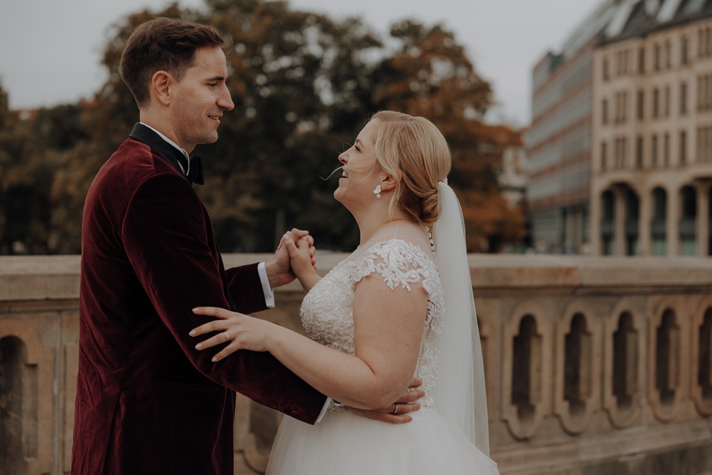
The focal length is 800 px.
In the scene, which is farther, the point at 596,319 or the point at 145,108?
the point at 596,319

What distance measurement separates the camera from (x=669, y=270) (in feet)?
16.0

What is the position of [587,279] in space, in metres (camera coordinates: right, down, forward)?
(1.31, 0.24, 4.50)

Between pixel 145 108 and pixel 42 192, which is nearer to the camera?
pixel 145 108

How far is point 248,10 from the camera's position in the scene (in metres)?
31.2

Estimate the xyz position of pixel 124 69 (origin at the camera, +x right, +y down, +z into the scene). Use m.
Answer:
(-0.74, -0.54, 2.54)

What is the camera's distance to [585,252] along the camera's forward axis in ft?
213

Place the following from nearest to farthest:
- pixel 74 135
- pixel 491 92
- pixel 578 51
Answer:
pixel 491 92 → pixel 74 135 → pixel 578 51

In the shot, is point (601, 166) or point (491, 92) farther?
point (601, 166)

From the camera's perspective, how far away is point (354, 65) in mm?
32250

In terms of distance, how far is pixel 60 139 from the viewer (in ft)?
177

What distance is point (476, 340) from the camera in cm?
331

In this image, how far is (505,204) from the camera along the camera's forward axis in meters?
31.6

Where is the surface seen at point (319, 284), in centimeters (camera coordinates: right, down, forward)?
(-13, 17, 286)

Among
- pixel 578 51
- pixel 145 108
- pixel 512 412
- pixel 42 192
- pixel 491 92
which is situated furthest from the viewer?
pixel 578 51

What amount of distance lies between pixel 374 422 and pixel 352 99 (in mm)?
30694

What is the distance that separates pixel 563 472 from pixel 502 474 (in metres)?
0.44

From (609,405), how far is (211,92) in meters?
3.27

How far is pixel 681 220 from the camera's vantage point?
5541 cm

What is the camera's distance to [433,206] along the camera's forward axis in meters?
2.86

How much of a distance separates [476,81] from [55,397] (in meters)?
27.0

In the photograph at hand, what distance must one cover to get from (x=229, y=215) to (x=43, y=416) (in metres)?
23.4

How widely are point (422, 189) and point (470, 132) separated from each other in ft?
84.8
